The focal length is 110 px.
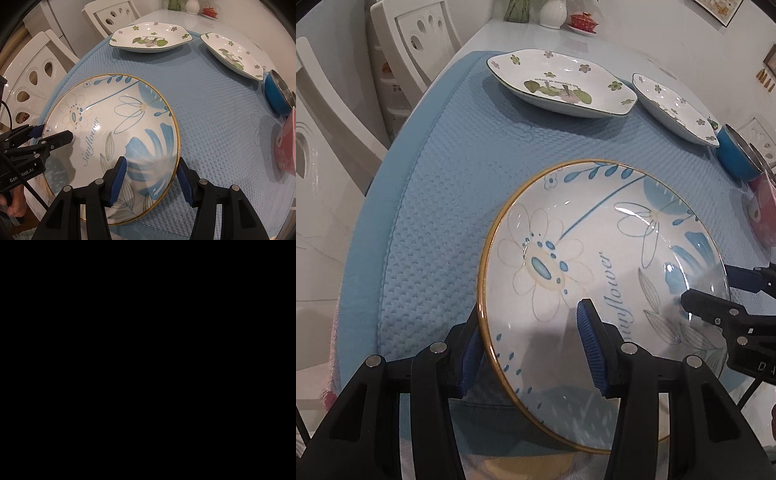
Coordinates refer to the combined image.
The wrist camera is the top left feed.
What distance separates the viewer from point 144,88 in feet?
0.455

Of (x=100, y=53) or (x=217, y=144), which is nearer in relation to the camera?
(x=217, y=144)

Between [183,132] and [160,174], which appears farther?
[183,132]

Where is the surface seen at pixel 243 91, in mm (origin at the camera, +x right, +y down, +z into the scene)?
(191, -79, 162)

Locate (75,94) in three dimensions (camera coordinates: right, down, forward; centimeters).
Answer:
(-11.4, -5.6, 14.5)

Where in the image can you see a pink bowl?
[286,145]

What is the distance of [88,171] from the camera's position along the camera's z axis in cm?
12.2

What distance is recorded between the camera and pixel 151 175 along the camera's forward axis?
11.5 cm

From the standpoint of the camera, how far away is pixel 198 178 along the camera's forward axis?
7.8 cm

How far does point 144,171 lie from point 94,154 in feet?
0.220

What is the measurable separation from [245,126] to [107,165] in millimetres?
216

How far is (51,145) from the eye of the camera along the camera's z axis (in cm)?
9.7

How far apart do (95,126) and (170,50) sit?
0.705 feet

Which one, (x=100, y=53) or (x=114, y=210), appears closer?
(x=114, y=210)

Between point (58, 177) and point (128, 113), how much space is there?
0.141 metres

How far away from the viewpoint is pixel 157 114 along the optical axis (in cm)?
13.1

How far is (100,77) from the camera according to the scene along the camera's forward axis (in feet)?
0.477

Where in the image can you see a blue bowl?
(275, 97)

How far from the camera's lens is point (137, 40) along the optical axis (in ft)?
0.707
